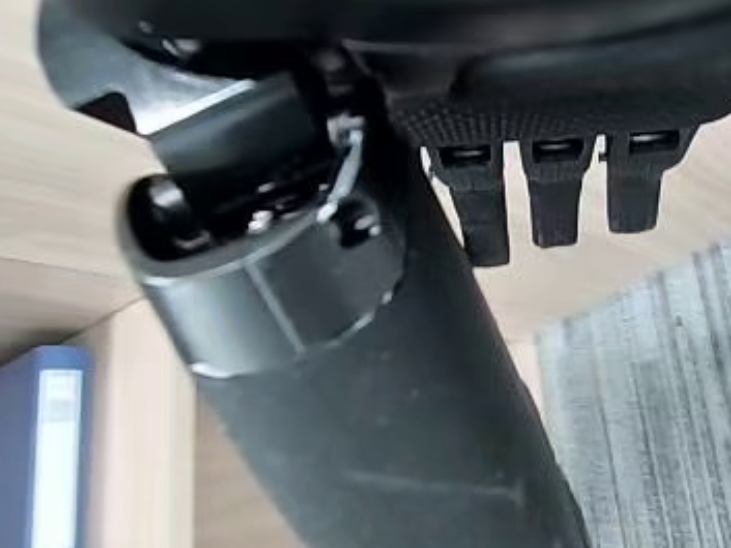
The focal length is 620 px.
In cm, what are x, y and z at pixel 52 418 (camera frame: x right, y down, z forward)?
(-20.3, 9.7, 45.1)

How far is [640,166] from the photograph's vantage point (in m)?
0.115

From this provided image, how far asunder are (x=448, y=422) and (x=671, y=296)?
664mm

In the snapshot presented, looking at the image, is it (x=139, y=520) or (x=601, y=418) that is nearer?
(x=139, y=520)

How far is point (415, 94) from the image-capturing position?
66 millimetres

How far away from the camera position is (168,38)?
58 millimetres

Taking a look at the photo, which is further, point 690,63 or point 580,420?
point 580,420

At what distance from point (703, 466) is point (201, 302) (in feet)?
2.197

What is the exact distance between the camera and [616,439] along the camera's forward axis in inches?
25.77

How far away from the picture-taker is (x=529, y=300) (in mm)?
669

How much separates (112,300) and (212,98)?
0.389 meters

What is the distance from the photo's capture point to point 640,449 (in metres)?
0.634

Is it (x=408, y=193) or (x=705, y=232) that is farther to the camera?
(x=705, y=232)

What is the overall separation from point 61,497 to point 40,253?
0.183 metres

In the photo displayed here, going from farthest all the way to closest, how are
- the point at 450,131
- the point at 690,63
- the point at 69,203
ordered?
1. the point at 69,203
2. the point at 450,131
3. the point at 690,63

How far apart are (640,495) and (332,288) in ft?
2.243

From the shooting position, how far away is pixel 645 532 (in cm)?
61.6

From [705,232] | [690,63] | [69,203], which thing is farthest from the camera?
[705,232]

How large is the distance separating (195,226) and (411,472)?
0.108 ft

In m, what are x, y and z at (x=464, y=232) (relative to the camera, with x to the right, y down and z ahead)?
(0.024, -0.010, 0.151)

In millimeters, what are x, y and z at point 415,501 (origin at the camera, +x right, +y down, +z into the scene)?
(5, 24, 65)

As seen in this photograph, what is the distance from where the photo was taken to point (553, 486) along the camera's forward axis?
0.072 meters

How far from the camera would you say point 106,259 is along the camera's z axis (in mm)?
368
